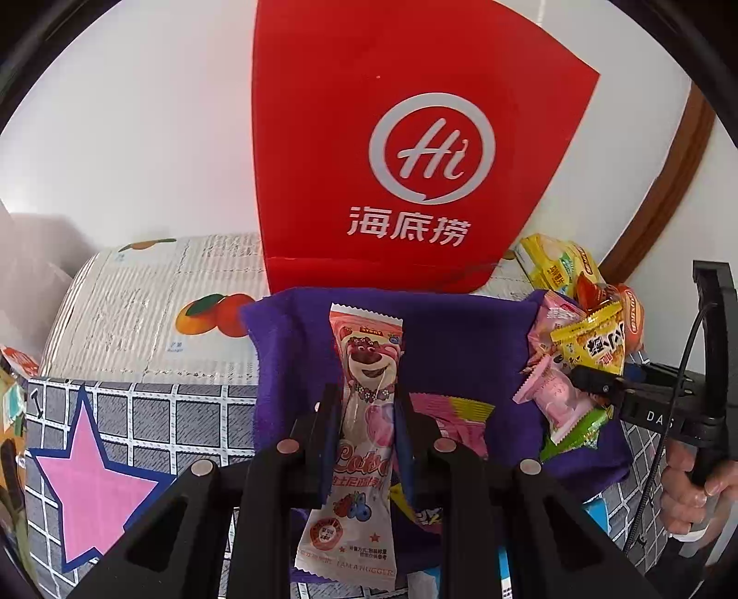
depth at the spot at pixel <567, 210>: 35.0cm
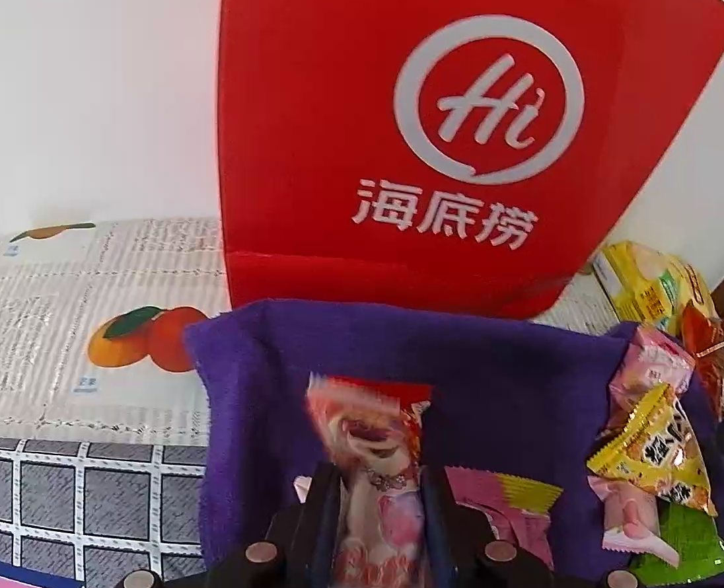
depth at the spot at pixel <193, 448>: 18.0cm
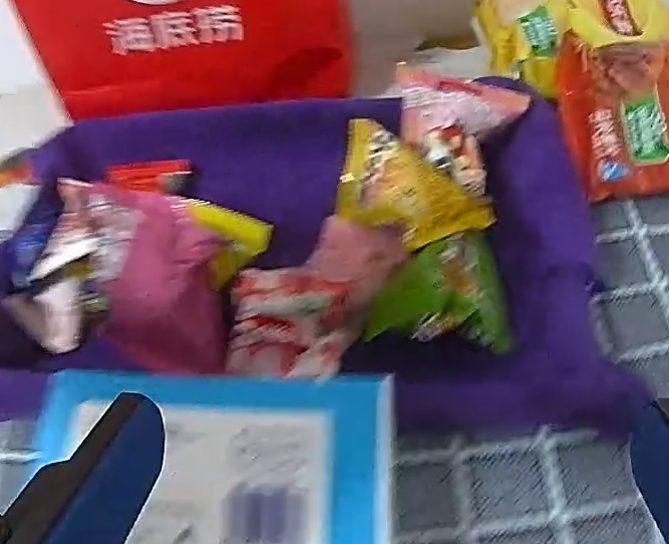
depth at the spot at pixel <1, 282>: 33.3cm
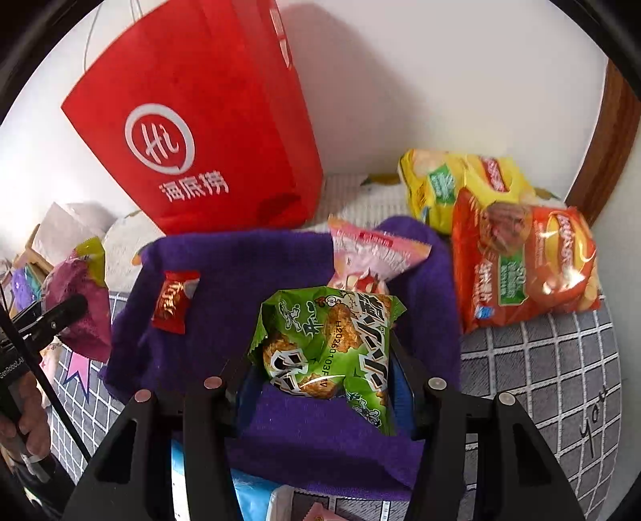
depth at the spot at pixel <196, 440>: 4.8cm
